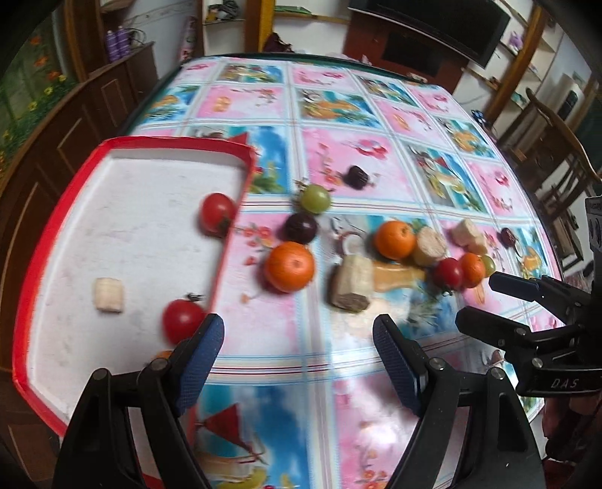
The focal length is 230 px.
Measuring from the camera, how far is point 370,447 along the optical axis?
12.3 cm

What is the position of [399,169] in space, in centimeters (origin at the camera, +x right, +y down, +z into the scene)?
(12.7, -10.8, 25.9)

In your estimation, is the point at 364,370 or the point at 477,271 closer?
the point at 364,370

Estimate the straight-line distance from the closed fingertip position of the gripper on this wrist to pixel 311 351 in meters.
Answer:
0.044

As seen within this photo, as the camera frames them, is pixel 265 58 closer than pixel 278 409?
No

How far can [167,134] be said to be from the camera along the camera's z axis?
23.7 centimetres

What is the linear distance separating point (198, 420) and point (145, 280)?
0.376ft

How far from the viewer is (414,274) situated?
19.4 centimetres

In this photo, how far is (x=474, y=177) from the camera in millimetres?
290

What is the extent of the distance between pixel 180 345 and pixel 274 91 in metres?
0.393

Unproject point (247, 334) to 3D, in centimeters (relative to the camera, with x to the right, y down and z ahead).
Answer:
(-3.7, 5.8, 15.6)

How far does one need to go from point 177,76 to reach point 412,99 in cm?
51.3

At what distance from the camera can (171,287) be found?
15.7 cm

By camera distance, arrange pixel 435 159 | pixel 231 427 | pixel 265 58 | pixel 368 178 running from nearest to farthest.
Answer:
pixel 231 427, pixel 368 178, pixel 435 159, pixel 265 58

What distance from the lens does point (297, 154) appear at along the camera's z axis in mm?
244

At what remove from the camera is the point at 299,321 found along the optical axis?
165 mm

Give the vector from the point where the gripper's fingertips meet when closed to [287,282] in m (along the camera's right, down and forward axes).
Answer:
(-0.007, -0.016, 0.023)

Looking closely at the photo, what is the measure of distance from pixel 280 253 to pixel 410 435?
0.594 feet

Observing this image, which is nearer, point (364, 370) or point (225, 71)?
point (364, 370)

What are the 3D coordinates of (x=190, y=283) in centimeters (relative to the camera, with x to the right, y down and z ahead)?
(-8.2, 2.2, 16.2)

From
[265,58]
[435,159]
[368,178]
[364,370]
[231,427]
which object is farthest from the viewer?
[265,58]

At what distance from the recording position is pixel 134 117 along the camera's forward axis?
261 mm

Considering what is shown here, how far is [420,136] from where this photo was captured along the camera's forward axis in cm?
31.3

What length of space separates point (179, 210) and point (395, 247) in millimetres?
191

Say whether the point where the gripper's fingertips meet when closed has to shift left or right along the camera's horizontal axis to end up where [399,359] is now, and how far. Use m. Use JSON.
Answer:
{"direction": "right", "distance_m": 0.041}

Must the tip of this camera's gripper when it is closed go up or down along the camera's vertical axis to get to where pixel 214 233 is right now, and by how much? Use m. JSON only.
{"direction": "up", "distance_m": 0.051}

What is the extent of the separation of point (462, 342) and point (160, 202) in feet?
1.037
